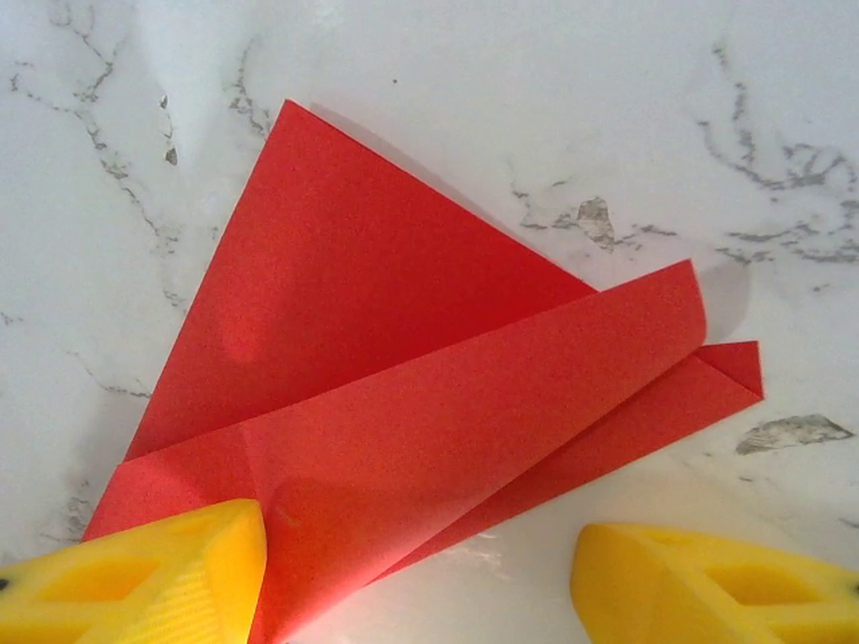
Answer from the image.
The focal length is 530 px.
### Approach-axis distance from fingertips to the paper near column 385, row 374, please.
Around 0.006 m.

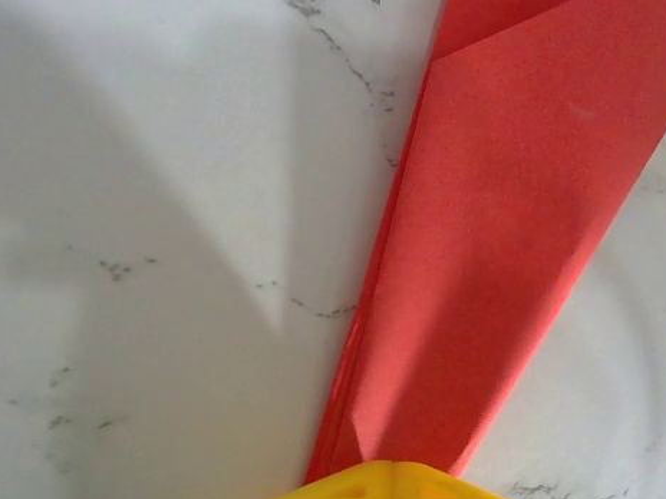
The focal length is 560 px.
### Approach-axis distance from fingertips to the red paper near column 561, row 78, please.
Around 0.055 m.

